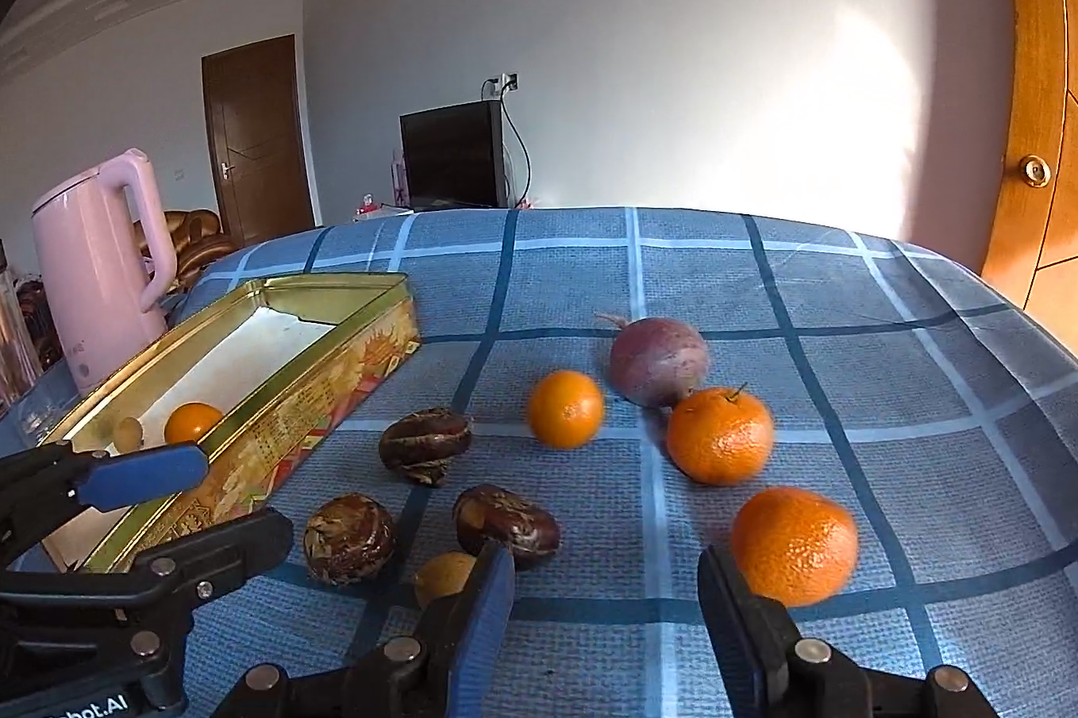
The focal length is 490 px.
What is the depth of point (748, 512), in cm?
16.3
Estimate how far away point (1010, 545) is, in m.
0.17
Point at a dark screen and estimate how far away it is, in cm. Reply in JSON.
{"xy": [455, 154], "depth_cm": 169.0}
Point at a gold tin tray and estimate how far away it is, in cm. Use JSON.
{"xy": [320, 376], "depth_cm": 23.3}
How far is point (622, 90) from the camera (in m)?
1.25
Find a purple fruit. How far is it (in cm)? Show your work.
Location: (659, 360)
Opposite edges: (607, 362), (710, 362)
Size in pixels = 710 - 607 = 103 px
True size: about 5.4 cm
Depth = focal length * true size / size in pixels = 490 * 5.4 / 103 = 25.7 cm
